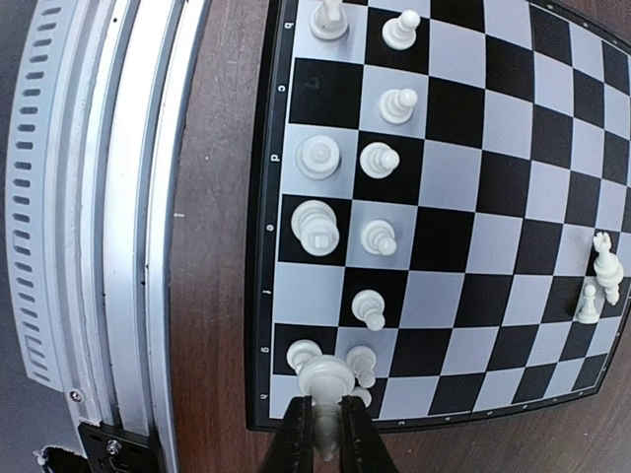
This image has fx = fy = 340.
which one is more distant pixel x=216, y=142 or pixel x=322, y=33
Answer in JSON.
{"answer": "pixel x=216, y=142"}
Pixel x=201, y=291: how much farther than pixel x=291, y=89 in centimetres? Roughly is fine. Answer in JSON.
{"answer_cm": 3}
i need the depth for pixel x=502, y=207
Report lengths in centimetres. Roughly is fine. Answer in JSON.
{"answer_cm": 16}
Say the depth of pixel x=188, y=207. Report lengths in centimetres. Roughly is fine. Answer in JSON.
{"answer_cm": 16}
